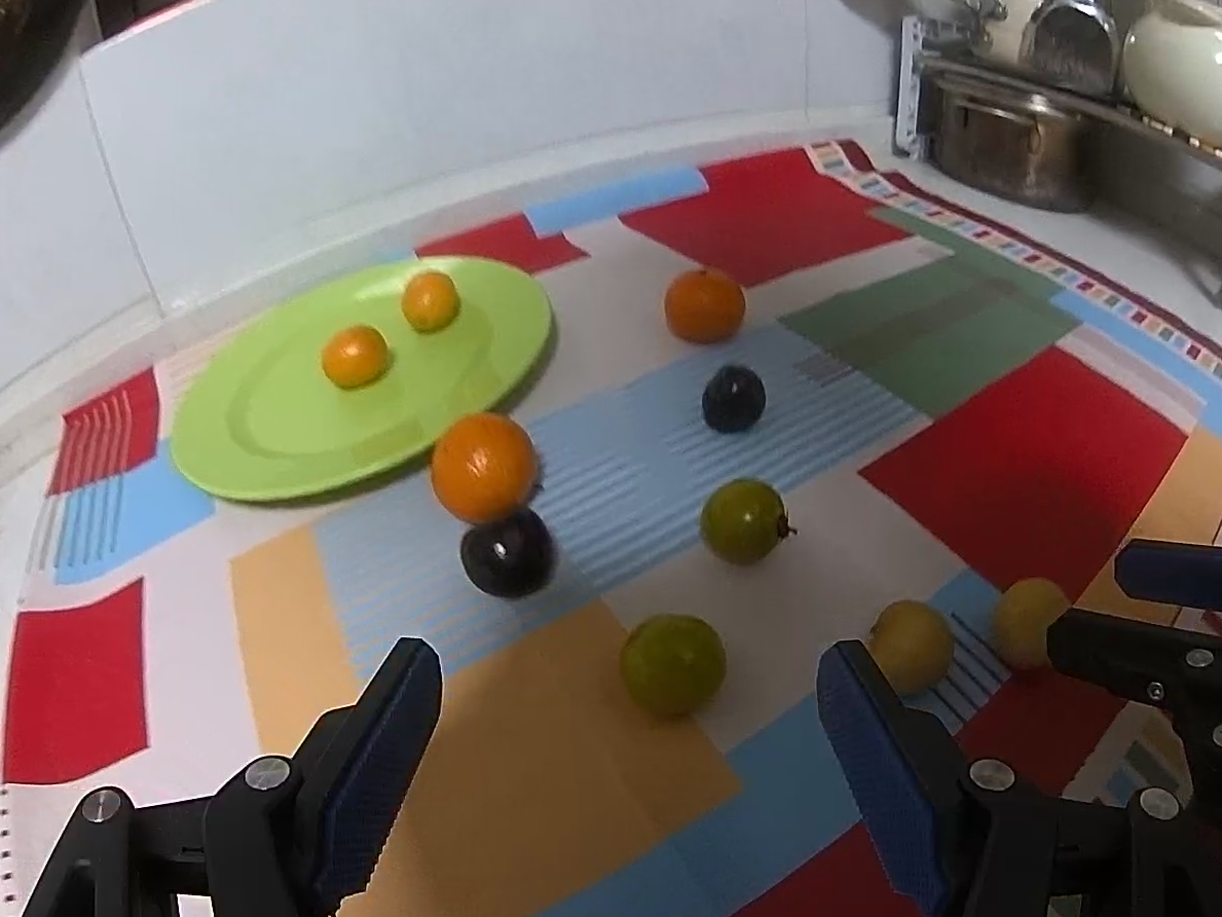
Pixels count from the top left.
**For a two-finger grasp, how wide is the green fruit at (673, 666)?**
roughly 0.029 m

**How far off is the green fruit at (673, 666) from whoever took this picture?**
Roughly 0.162 m.

